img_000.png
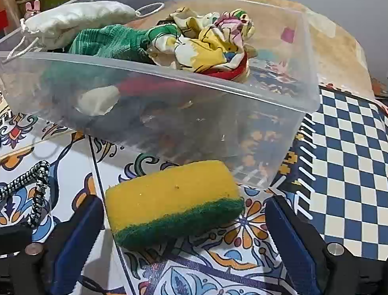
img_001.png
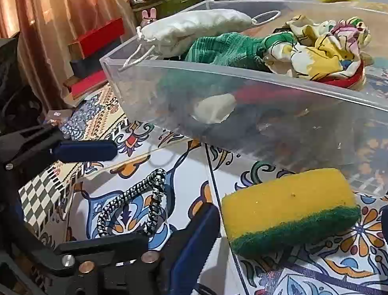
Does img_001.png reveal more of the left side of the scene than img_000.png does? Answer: yes
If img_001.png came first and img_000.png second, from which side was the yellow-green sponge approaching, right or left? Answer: right
